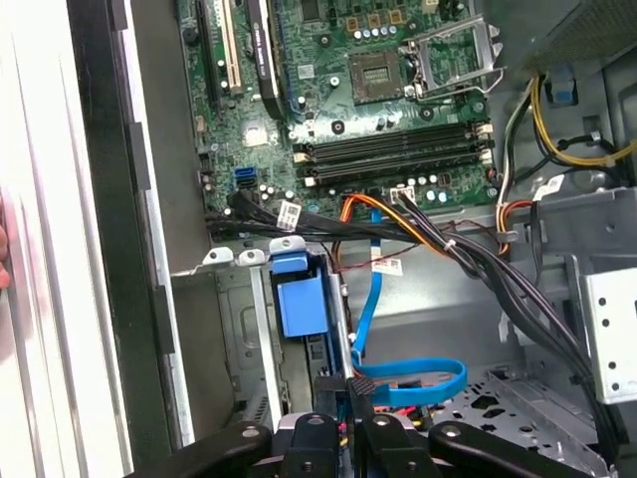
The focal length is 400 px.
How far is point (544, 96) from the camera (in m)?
0.338
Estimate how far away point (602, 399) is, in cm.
18.3
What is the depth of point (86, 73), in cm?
17.8
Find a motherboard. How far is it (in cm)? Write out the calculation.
Pixel: (323, 100)
Edge pixels: (192, 109), (488, 109)
Size in pixels = 488 - 192 = 296 px
Real size ~ 25.0 cm
Distance = focal length * real size / size in pixels = 400 * 25.0 / 296 = 33.8 cm
